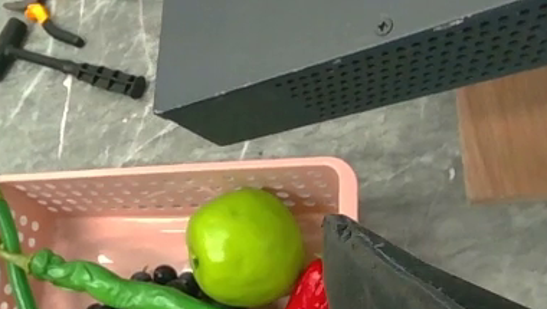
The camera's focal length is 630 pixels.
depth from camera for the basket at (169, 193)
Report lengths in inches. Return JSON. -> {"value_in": 18.3}
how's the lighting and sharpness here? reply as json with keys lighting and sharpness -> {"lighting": "bright enough to see everything clearly", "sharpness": "a bit soft and low-res"}
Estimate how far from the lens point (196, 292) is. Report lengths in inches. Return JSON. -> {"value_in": 17.8}
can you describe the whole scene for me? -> a pink plastic basket with small holes sits on a grey marbled surface, holding a shiny green apple-like fruit, a long green pepper, some dark grapes and something red. a dark metal box with a perforated side and a black gripper part stick into the view. a black hammer and a tool with orange on it lie at the top left, and there's a piece of wood on the right.
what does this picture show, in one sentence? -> it's a close view of a pink basket of fruit and vegetables on a grey marbled surface, with parts of a dark gripper in front and a hammer off to the side.
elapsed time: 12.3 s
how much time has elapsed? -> 12.3 s have elapsed.
